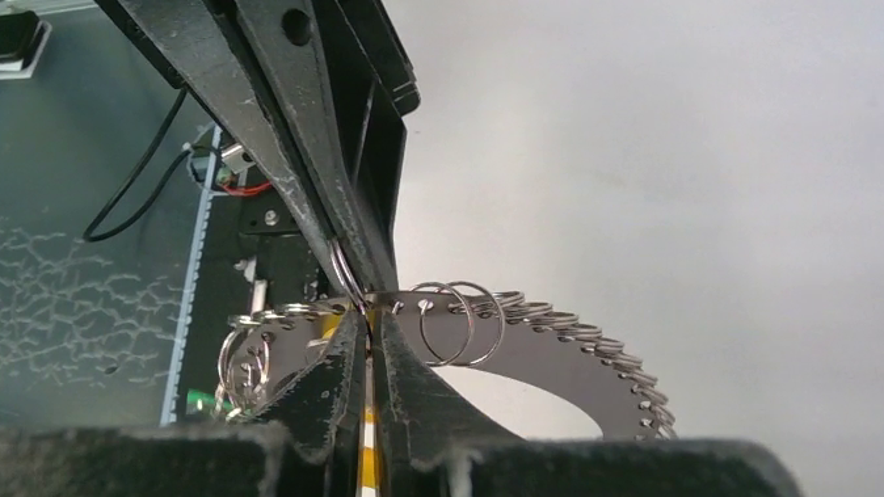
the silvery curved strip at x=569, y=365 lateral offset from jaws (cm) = 6 to the right
